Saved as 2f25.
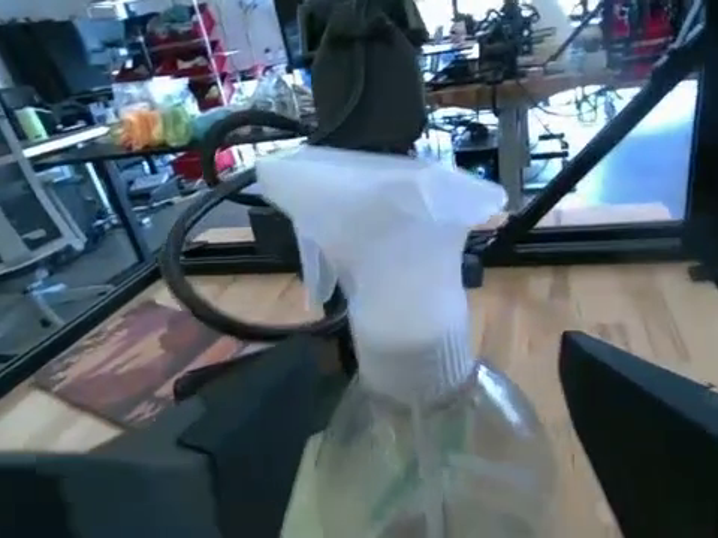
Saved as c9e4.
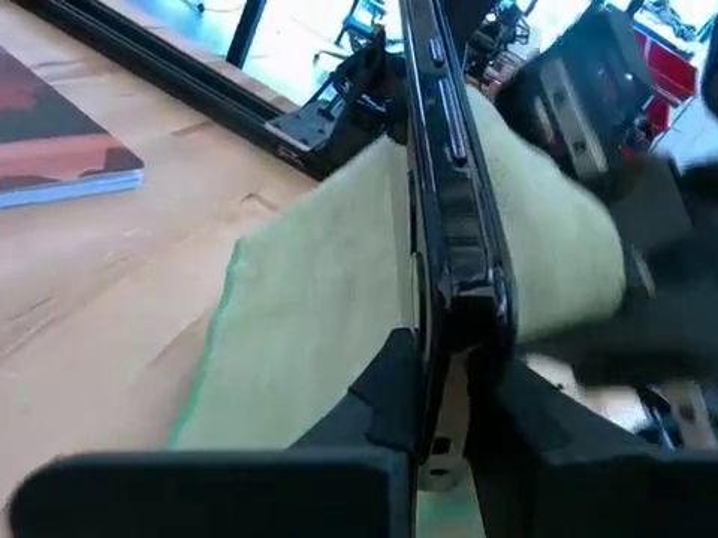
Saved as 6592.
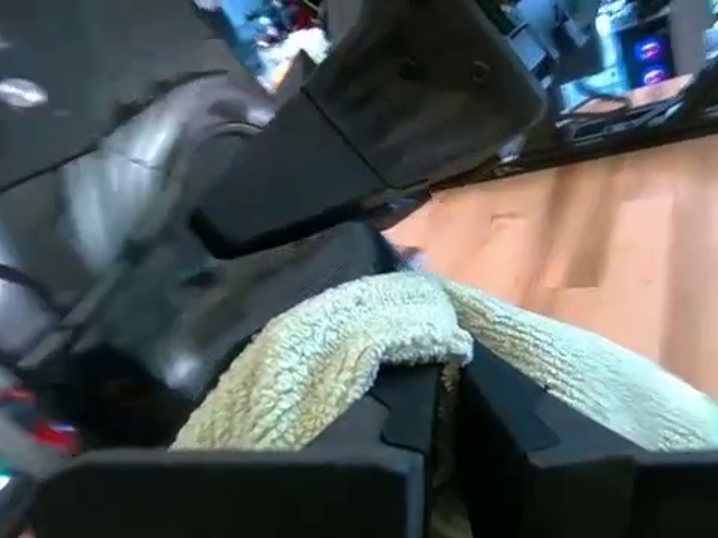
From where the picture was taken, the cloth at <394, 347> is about 3.3 in away.
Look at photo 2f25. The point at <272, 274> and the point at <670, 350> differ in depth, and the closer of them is the point at <670, 350>.
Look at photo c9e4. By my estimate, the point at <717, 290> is 6.1 in from the camera.
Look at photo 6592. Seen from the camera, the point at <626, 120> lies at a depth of 18.5 in.
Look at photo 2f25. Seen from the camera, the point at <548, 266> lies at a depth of 21.8 in.
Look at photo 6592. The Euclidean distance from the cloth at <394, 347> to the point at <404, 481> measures 2.0 in.
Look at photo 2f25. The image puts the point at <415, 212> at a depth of 7.5 in.
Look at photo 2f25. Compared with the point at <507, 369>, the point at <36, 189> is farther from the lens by 92.3 in.
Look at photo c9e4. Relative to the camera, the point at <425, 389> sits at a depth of 3.1 in.
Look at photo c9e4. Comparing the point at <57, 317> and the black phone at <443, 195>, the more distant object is the point at <57, 317>.
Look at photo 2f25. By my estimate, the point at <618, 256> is 20.7 in from the camera.
